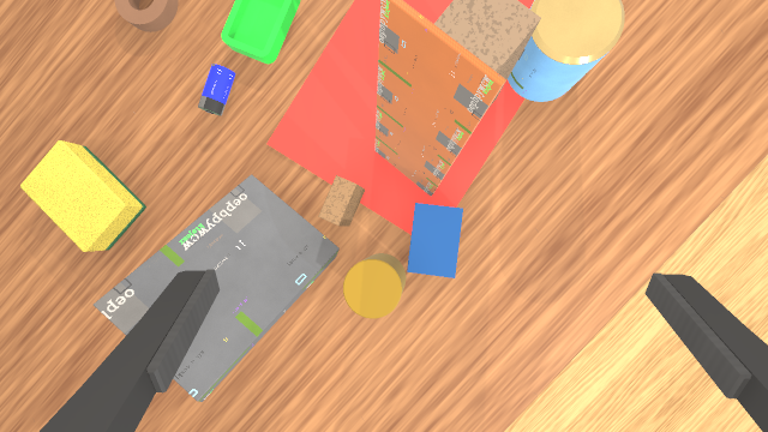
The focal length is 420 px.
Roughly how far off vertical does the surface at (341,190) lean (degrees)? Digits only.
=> 90
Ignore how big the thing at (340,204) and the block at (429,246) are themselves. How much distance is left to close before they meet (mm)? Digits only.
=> 58
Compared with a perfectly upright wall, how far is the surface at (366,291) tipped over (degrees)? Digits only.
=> 90
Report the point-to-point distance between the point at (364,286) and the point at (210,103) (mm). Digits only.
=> 263
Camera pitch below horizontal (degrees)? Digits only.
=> 84
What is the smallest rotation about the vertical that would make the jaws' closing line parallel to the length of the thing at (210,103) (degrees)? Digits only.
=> 72
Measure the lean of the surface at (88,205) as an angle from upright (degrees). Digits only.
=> 90
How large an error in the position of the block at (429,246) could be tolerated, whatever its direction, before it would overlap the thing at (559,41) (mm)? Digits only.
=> 135
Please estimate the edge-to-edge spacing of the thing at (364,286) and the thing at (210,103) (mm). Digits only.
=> 227
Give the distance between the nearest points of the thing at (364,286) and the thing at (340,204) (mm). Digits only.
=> 40
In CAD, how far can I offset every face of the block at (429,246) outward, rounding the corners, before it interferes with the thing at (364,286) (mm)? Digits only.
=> 6
